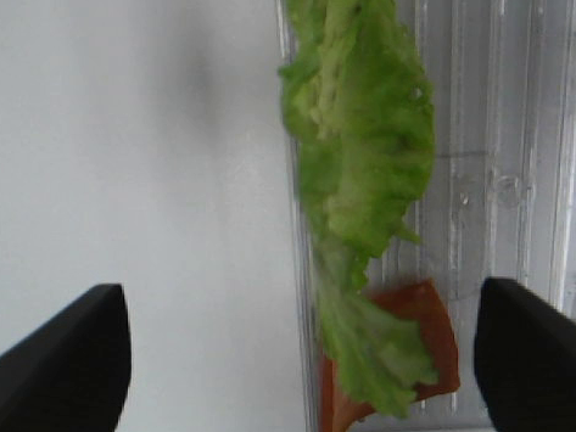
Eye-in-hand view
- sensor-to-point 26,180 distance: 8 inches
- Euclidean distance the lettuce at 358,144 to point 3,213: 5 inches
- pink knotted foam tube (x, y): not found
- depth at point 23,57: 7 inches
